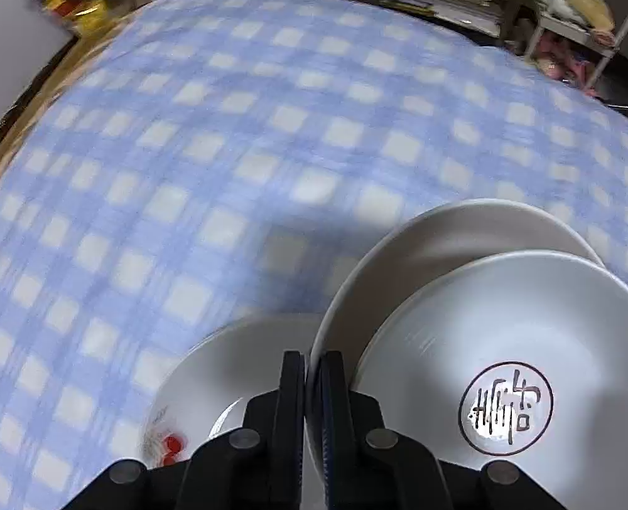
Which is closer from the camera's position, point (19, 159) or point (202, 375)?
point (202, 375)

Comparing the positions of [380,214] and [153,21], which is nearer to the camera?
[380,214]

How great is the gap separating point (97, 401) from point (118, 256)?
112 mm

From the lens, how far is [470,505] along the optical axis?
0.063m

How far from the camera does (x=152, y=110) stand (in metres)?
0.324

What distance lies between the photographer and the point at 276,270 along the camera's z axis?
0.269 meters

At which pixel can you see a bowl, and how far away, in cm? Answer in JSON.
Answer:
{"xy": [506, 414], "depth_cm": 13.5}

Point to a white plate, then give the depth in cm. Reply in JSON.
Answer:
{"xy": [449, 244], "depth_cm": 13.7}

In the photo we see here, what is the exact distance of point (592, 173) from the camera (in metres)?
0.299

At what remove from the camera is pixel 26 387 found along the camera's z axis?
235 millimetres

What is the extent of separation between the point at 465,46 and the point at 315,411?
0.409 metres

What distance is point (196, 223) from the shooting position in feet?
0.920

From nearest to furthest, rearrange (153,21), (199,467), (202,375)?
1. (199,467)
2. (202,375)
3. (153,21)

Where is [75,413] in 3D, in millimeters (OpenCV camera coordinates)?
(-179, 117, 232)

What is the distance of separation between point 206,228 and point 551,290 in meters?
0.232

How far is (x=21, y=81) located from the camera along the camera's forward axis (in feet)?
2.737

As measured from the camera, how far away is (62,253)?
0.278 m

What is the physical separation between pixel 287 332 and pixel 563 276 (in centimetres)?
15.8

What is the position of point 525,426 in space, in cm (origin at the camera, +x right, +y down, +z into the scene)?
(8.7, 7.1, 13.2)
